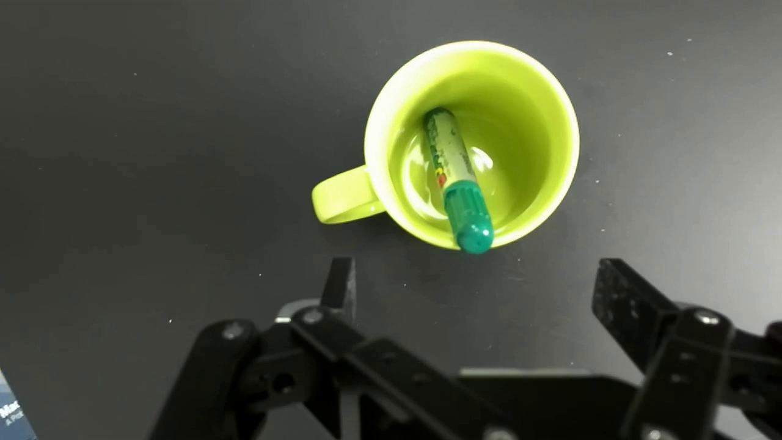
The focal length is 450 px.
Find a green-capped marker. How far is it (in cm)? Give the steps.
Location: (462, 196)
Edges: (440, 186), (475, 175)
Size in pixels = √((475 − 440)² + (186 − 175)²) = 37 px
Physical size ≈ 1.6 cm
Depth = focal length × physical size / size in pixels = 450 × 1.6 / 37 = 19.5 cm
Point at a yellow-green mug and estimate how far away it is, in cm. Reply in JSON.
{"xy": [479, 78], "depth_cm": 20.6}
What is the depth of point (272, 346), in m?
0.111
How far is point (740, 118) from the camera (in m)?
0.259
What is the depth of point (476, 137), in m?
0.269
